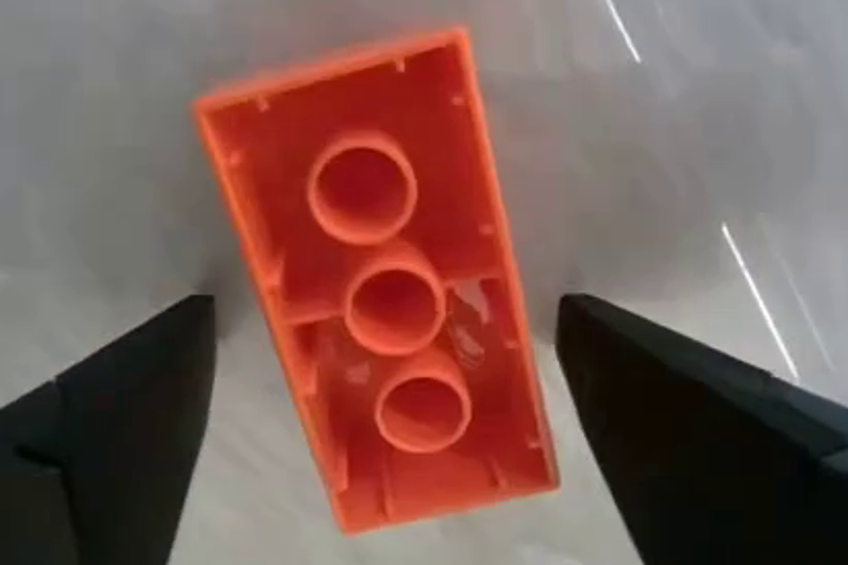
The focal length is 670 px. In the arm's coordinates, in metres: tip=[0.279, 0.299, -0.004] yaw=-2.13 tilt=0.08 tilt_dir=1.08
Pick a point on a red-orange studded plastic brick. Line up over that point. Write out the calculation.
Red-orange studded plastic brick: at (380, 279)
Going straight down, the gripper lands at: (406, 328)
Gap right in the image ≈ -0.004 m
Gap up in the image ≈ 0.014 m
Image right, in the arm's axes = (cos(yaw), sin(yaw)) = (cos(-2.13), sin(-2.13)) = (-0.531, -0.848)
Image up, in the arm's axes = (-sin(yaw), cos(yaw)) = (0.848, -0.531)
Move = gap right · image right + gap up · image up = -0.004 · (-0.531, -0.848) + 0.014 · (0.848, -0.531) = (0.014, -0.004) m
Goal = tip + move = (0.279, 0.299) + (0.014, -0.004) = (0.293, 0.295) m
Distance to move = √(0.014² + (-0.004)²) = 0.015 m
Lined up to begin with (within 0.02 m)? 0.015 < 0.02, so yes
